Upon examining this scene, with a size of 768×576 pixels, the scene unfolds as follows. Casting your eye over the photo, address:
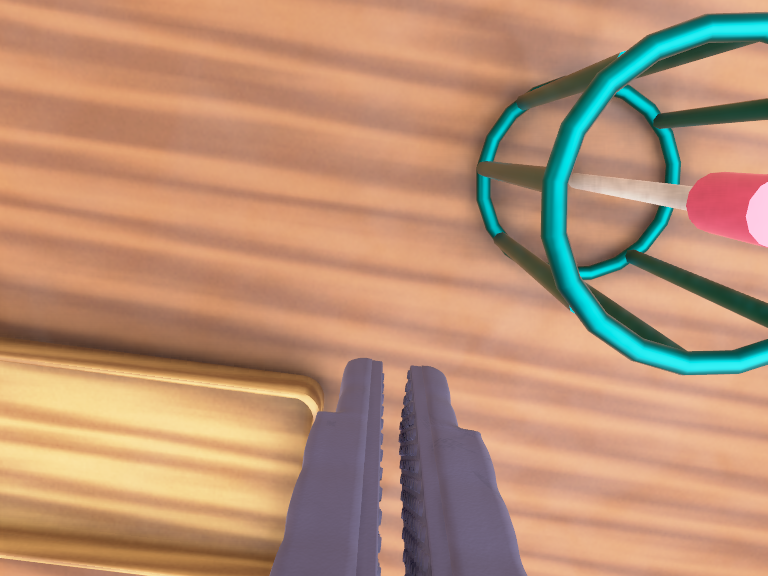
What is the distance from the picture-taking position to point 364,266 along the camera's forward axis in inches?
10.80

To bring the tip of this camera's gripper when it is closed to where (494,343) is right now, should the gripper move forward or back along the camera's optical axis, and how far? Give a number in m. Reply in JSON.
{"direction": "forward", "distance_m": 0.075}

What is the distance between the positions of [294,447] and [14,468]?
12.5 centimetres

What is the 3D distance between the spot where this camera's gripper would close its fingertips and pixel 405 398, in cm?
1.0

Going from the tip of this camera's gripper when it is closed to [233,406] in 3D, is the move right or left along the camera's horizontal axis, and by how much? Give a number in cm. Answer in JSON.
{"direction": "left", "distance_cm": 6.7}

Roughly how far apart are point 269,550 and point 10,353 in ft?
0.453

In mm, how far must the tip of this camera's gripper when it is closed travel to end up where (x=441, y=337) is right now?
79

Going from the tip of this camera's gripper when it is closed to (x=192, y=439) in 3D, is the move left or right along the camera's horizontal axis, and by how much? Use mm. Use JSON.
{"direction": "left", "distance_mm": 86}

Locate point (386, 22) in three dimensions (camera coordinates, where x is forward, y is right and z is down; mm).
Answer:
(255, 1, -103)

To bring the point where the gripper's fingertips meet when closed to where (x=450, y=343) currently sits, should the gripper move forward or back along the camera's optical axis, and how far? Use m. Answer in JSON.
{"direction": "forward", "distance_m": 0.075}

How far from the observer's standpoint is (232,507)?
0.294 metres

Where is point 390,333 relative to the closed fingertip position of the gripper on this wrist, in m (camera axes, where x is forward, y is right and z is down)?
(0.075, 0.000, -0.015)

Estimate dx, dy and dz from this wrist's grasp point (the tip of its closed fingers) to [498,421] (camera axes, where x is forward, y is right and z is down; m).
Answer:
(0.082, 0.048, 0.024)

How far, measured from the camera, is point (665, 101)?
26.0 cm

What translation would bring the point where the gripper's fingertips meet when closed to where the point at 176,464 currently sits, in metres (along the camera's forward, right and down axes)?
(0.085, -0.094, 0.043)

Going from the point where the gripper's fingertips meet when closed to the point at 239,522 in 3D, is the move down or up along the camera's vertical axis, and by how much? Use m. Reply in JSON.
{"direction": "down", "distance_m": 0.071}

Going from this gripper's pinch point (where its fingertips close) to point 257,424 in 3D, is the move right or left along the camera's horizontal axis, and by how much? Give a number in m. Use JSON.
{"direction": "left", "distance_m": 0.057}

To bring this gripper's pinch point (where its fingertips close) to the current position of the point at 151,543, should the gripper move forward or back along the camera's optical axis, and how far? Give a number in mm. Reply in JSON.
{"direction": "forward", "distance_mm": 88}

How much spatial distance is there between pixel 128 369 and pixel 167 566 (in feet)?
0.293

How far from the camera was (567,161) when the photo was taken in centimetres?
14.4
